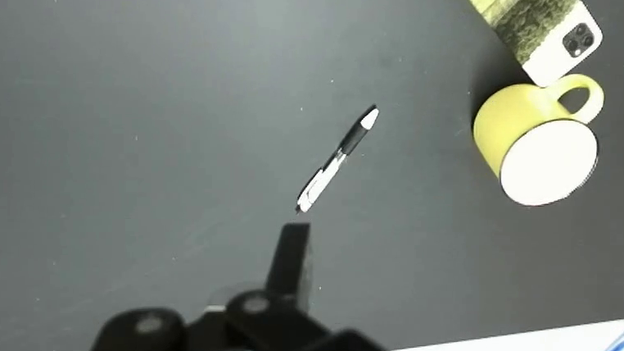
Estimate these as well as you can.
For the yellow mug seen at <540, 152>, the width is 10 cm.
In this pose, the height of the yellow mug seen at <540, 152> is 9 cm.
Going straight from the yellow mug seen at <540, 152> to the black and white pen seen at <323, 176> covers 21 cm.
